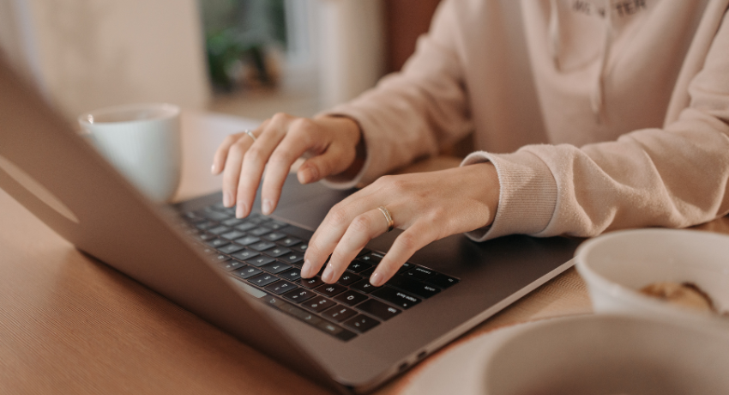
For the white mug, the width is 89 millimeters.
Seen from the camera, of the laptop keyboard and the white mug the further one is the white mug.
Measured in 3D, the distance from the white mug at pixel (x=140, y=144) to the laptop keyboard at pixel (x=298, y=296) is 319 millimeters.
